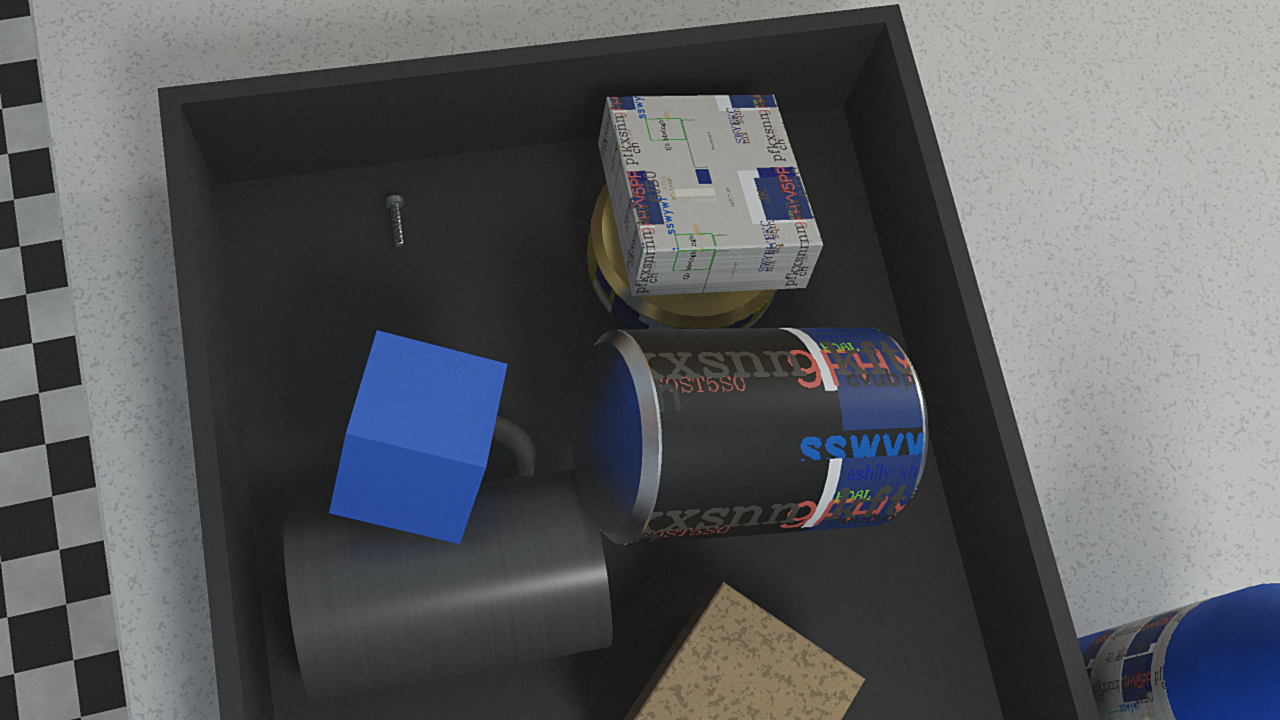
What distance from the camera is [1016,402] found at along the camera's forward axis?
60.6 cm

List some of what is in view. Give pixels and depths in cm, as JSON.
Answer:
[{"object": "mug", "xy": [447, 590], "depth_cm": 48.5}, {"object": "box", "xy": [706, 194], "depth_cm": 53.2}]

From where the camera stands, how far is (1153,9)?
67.9 centimetres

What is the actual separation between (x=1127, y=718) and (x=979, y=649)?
89 millimetres

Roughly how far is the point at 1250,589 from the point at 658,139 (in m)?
0.27

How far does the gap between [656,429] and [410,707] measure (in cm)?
17.4

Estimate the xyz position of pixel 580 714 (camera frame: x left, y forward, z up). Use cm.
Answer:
(2.3, 54.2, -13.9)

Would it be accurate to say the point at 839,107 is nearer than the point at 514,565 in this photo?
No

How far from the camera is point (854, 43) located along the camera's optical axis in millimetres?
585

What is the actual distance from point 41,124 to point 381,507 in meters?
1.14

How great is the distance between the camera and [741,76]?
0.59 metres

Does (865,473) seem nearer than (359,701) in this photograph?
Yes

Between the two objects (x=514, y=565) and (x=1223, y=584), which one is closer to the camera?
(x=514, y=565)

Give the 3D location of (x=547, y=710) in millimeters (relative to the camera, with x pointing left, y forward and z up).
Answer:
(36, 542, -138)

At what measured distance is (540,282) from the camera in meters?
0.60

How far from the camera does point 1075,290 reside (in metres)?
0.63

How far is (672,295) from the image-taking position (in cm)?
56.4

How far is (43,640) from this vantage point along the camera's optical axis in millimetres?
1278
